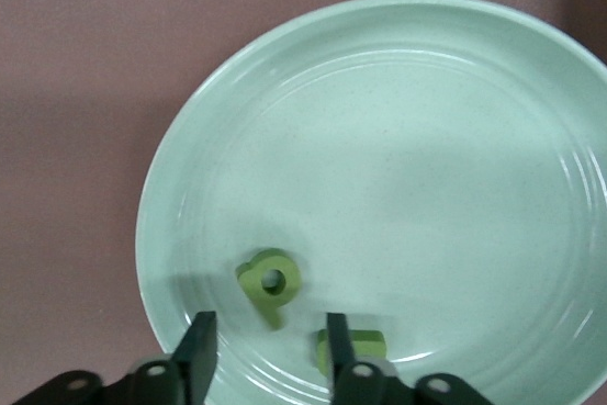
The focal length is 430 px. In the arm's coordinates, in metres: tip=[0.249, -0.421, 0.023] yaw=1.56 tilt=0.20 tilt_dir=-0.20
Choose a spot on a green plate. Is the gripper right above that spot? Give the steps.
Green plate: pixel (403, 100)
Going straight down, the gripper lands at: (275, 315)
Error right in the picture ~ 0.052 m
Error up in the picture ~ 0.093 m
Picture right, in the arm's axes = (cos(yaw), sin(yaw)) = (cos(1.56), sin(1.56)) = (0.011, 1.000)
Picture up, in the arm's axes = (-sin(yaw), cos(yaw)) = (-1.000, 0.011)
Move = error right * picture right + error up * picture up = 0.052 * (0.011, 1.000) + 0.093 * (-1.000, 0.011) = (-0.092, 0.053) m
New position = tip + move = (0.249, -0.421) + (-0.092, 0.053) = (0.157, -0.368) m
Distance to move = sqrt((-0.092)**2 + 0.053**2) = 0.106 m
Lined up (within 0.02 m)? 0.106 >= 0.02, so no
